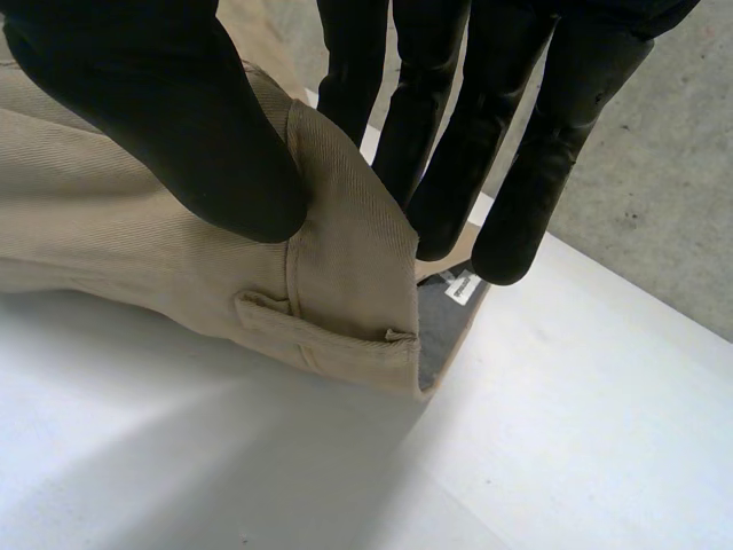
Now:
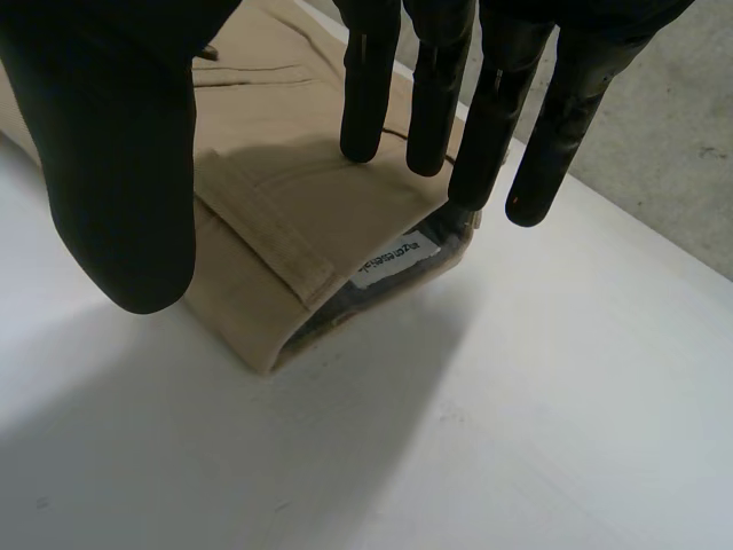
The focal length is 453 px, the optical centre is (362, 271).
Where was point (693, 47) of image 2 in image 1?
out of view
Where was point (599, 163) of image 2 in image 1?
[694, 292]
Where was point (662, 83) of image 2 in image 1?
out of view
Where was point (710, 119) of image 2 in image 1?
out of view
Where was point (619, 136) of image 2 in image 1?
[714, 267]
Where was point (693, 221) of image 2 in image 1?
out of view
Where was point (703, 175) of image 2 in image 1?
out of view
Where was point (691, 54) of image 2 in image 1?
out of view
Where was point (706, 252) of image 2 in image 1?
out of view
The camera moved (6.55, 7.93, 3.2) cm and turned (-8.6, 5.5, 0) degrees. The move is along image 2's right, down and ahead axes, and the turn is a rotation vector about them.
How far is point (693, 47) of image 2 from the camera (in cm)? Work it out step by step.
Match in image 1: out of view, so can't triangulate
Depth: about 50.8 cm
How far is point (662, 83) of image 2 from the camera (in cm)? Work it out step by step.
Match in image 1: out of view, so can't triangulate
Depth: about 53.2 cm
